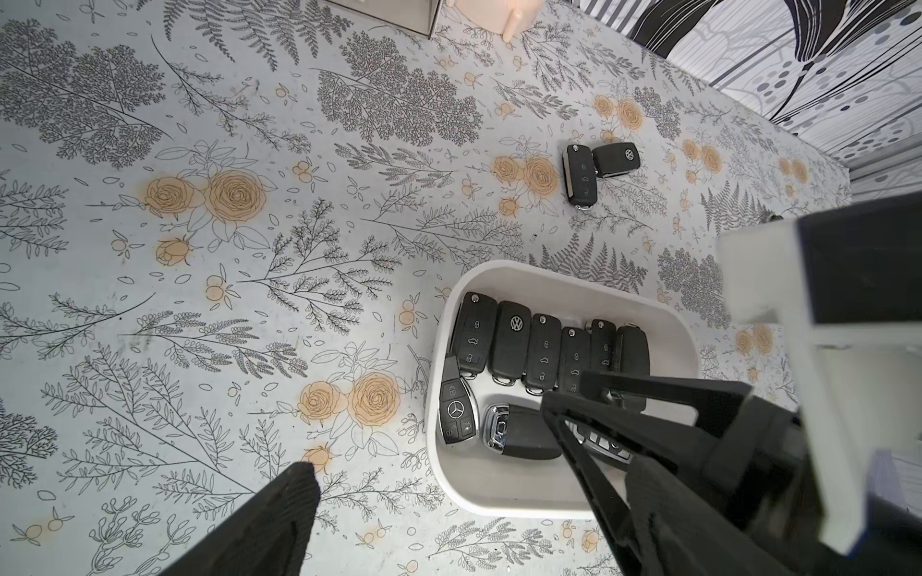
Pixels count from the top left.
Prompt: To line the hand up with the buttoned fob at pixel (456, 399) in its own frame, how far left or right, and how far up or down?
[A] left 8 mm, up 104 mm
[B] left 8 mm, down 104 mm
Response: B

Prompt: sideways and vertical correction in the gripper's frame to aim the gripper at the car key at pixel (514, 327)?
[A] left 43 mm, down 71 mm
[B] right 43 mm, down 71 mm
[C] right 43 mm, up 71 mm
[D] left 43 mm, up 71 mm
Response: B

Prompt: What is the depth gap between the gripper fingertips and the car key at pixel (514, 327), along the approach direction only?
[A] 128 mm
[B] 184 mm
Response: B

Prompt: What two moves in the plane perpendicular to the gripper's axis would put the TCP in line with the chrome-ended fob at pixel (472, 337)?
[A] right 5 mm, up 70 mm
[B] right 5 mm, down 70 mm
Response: B

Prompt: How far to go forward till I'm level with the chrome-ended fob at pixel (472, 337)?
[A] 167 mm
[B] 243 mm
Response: A

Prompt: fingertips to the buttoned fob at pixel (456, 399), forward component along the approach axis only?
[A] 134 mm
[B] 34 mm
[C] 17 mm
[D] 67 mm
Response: A

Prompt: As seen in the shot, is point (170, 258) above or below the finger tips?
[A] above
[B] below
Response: A

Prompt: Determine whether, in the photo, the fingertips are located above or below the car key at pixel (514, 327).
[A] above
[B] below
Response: B

